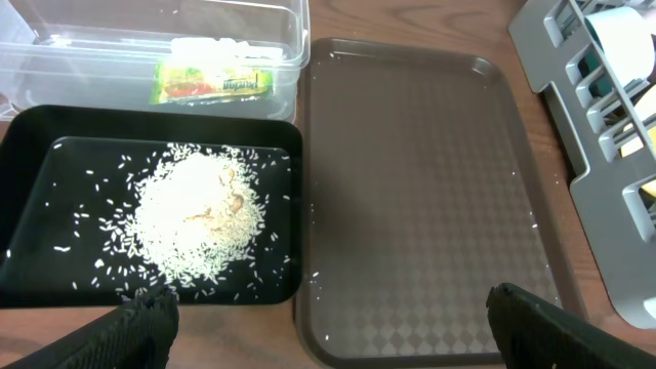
- the black tray at (x=98, y=133) offset left or right of the fingertips: 24.7 cm to the left
- finger-to-dark brown serving tray at (x=432, y=229) gap: 29.8 cm
- fingertips to the black tray at (x=98, y=133) along approach axis: 26.8 cm
